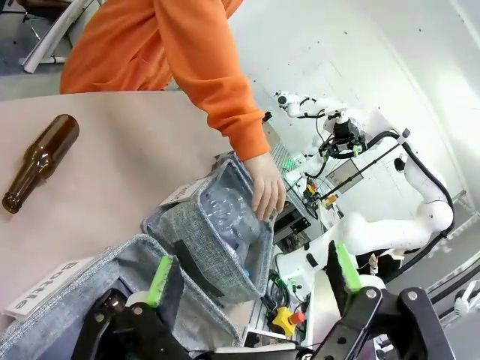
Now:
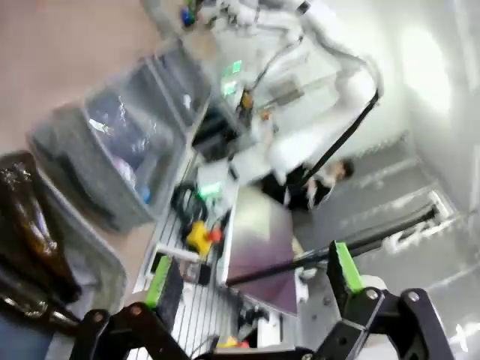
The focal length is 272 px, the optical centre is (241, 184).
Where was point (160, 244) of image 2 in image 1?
[250, 327]
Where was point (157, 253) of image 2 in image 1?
[248, 333]
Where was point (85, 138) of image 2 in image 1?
[201, 228]
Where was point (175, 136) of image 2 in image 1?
[261, 226]
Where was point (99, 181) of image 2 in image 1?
[212, 264]
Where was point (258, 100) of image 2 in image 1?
[321, 191]
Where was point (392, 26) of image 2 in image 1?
[429, 89]
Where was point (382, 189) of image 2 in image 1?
[450, 255]
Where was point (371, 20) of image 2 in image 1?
[410, 89]
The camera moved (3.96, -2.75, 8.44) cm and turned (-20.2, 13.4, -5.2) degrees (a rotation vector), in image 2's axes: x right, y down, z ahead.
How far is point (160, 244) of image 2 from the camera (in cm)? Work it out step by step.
In image 1: (250, 327)
Lens distortion: too large to triangulate
Estimated depth ≈ 71.0 cm
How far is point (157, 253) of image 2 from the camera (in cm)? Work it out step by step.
In image 1: (248, 333)
Lens distortion: too large to triangulate
Estimated depth ≈ 65.9 cm
